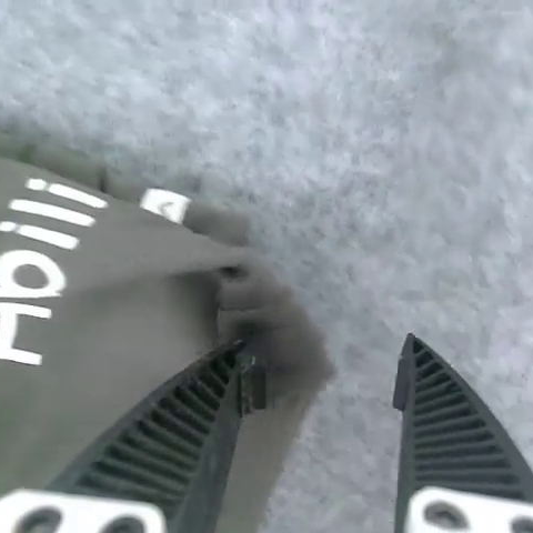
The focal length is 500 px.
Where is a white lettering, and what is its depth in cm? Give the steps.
Location: (18, 289)
Edge pixels: (11, 251), (11, 297)
Size in pixels = 297 − 251 = 46 px
Physical size ≈ 1.2 cm
Distance = focal length × physical size / size in pixels = 500 × 1.2 / 46 = 13.0 cm
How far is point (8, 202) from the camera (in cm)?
12.3
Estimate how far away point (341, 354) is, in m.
0.159
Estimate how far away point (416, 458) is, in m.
0.090
